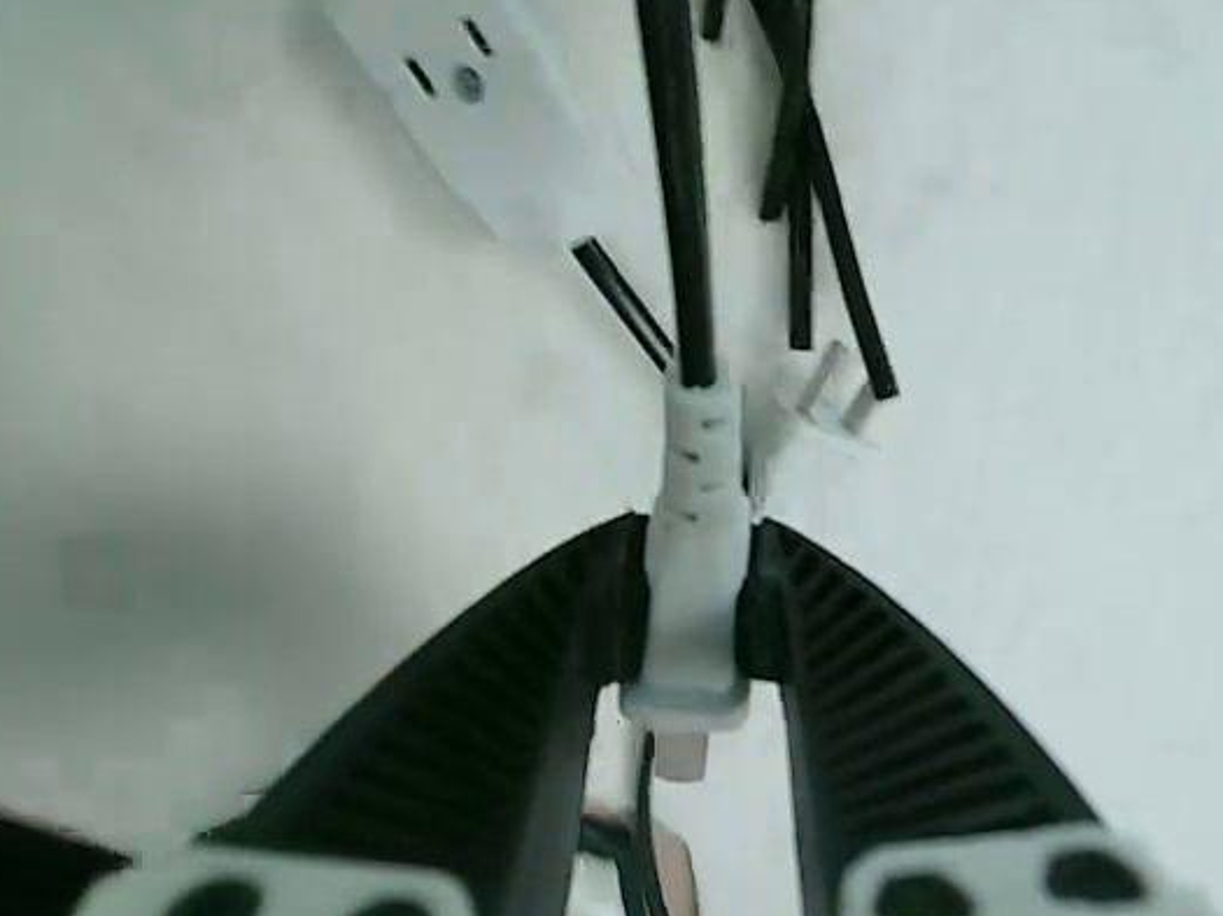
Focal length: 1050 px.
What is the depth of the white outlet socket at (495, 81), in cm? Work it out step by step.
Actual size ≈ 3.1 cm
Edges: (416, 138), (555, 40)
Size in pixels = √((555 − 416)² + (138 − 40)²) = 170 px
Depth = focal length × actual size ÷ size in pixels = 1050 × 3.1 ÷ 170 = 19.1 cm
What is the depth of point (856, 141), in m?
0.199
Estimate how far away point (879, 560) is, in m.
0.227
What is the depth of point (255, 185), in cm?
19.5
